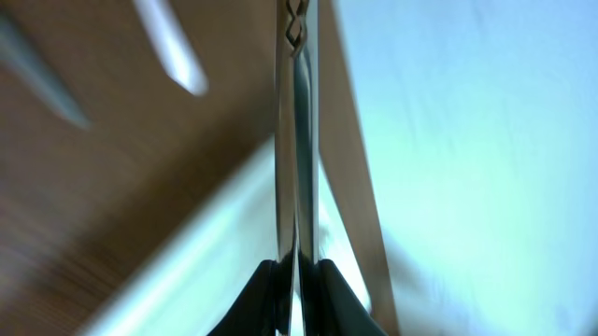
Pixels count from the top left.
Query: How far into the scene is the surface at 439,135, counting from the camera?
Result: Approx. 18 inches.
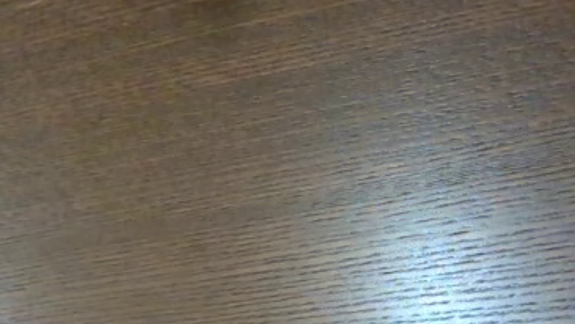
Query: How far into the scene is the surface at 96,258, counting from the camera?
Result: Approx. 7 inches.
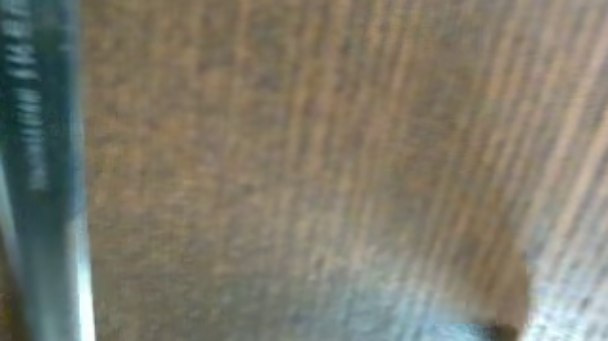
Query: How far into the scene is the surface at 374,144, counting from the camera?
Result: Approx. 3 inches.
